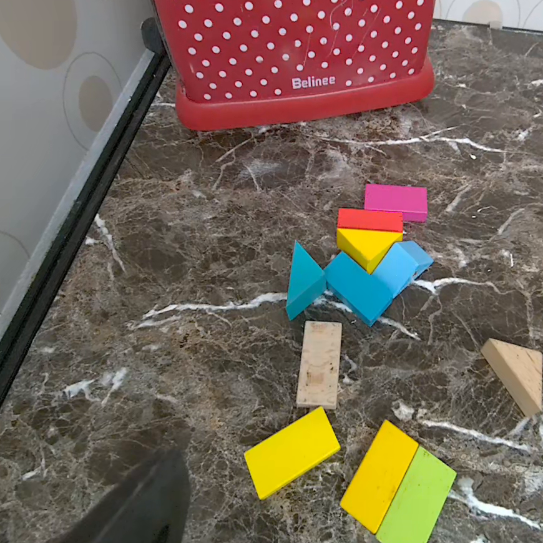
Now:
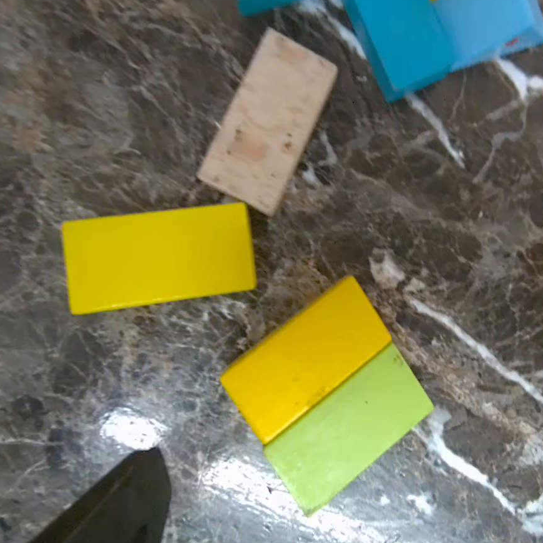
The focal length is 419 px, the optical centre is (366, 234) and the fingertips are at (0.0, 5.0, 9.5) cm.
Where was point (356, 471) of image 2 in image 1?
[428, 534]
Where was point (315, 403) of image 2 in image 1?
[393, 497]
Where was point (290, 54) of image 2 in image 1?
[318, 328]
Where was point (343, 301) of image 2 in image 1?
[386, 434]
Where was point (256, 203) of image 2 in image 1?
[327, 403]
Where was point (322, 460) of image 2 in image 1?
[408, 530]
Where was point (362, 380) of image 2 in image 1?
[412, 473]
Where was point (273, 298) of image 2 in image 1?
[351, 452]
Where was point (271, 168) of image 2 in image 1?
[328, 383]
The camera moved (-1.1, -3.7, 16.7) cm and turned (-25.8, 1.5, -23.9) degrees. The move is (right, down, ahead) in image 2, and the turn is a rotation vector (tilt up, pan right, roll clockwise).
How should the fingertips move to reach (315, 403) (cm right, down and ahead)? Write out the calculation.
Match in image 1: (393, 497)
Lens distortion: small, but non-square pixels can throw off triangulation
Estimated depth ≈ 15.6 cm
Right of the camera ≈ -1.9 cm
Down from the camera ≈ 5.9 cm
From the fingertips = (right, down, depth) - fingertips = (-1.9, 5.9, 15.6) - (0.0, 5.0, 9.5) = (-1.9, 0.9, 6.1) cm
Between the fingers? no
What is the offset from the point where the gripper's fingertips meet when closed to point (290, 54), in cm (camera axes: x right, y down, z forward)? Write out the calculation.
Match in image 1: (318, 328)
Lens distortion: small, but non-square pixels can throw off triangulation
Estimated depth ≈ 15.8 cm
Right of the camera ≈ -2.9 cm
Down from the camera ≈ -6.4 cm
From the fingertips = (right, down, depth) - fingertips = (-2.9, -6.4, 15.8) - (0.0, 5.0, 9.5) = (-2.9, -11.4, 6.3) cm
Between the fingers? no
